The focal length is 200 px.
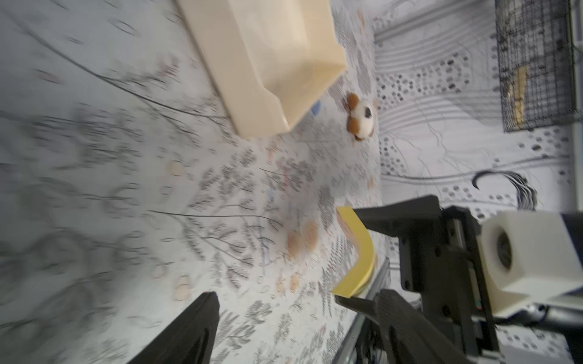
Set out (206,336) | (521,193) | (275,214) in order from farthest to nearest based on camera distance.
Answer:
1. (521,193)
2. (275,214)
3. (206,336)

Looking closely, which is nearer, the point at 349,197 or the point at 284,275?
the point at 284,275

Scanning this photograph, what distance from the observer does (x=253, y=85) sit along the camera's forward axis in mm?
127

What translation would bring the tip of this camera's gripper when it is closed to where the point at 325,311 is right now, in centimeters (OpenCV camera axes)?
(4.3, 11.8, 19.2)

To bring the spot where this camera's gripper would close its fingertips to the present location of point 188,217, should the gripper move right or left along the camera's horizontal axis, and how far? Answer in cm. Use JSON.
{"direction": "left", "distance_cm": 6.8}

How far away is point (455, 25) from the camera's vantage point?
0.62 meters

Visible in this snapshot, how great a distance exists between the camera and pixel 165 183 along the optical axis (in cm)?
11.9

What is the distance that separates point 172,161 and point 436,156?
0.76 meters

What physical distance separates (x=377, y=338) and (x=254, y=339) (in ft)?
1.26

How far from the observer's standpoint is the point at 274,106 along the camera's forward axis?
0.13 metres

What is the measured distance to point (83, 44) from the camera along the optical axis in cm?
9.3

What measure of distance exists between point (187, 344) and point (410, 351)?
0.253 ft

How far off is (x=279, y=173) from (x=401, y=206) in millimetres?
118

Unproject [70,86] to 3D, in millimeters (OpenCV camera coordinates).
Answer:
(-97, -39, 89)

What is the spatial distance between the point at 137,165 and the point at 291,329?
0.21 m

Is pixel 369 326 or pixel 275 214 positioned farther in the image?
pixel 369 326

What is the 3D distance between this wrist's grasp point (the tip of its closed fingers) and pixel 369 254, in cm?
7.8

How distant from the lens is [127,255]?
0.10 metres

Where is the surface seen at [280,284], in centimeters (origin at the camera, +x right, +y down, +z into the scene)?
(-1.4, 9.5, 20.6)

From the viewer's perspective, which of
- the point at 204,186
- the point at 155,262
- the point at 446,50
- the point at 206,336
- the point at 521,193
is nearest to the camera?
the point at 206,336

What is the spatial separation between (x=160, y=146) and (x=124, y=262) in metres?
0.06

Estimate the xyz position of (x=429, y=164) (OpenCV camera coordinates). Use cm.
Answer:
(43.9, -5.7, 67.2)

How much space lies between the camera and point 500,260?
115mm

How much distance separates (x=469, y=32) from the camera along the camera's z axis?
0.60 metres

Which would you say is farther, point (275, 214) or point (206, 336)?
point (275, 214)

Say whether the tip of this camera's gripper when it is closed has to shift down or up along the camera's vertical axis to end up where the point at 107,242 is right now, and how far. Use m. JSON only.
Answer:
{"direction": "up", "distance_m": 0.024}

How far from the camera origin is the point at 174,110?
12.5 cm
